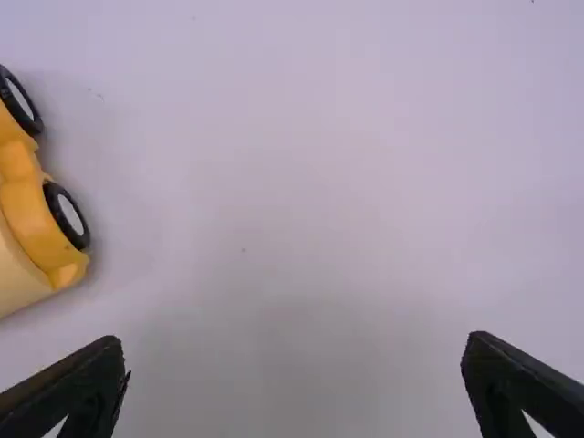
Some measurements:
What is the depth value of the yellow car, in millimeters?
=> 115 mm
left or right of the gripper, the yellow car?
=> left
